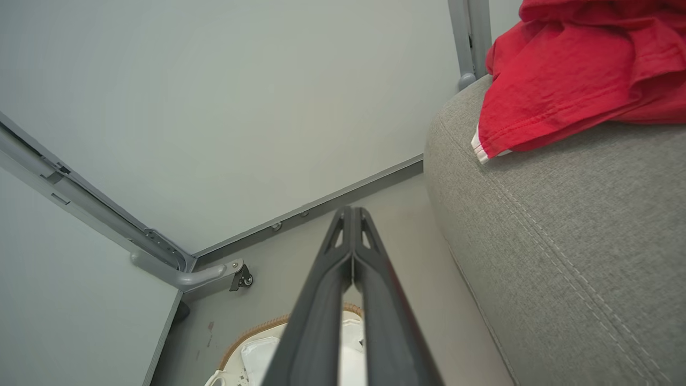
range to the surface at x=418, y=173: 0.787 m.
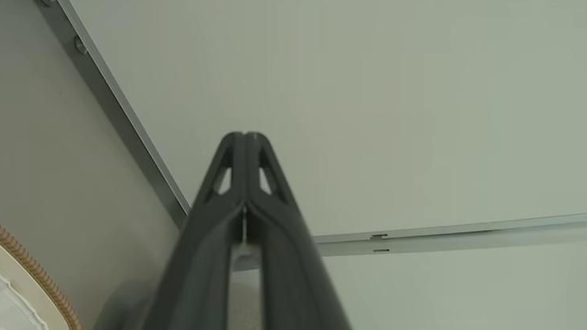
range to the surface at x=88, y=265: 0.652 m.
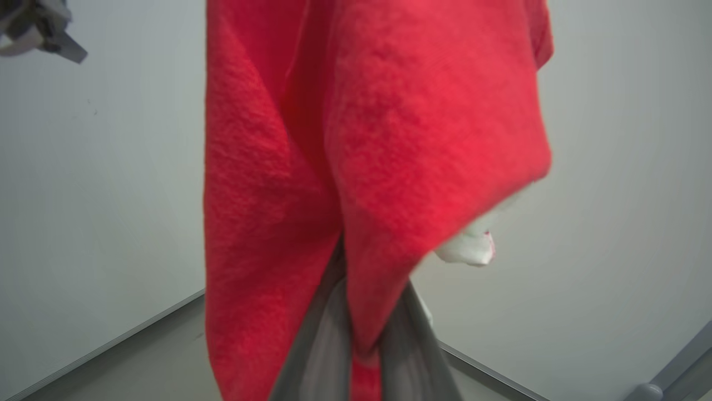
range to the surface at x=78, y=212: 0.402 m.
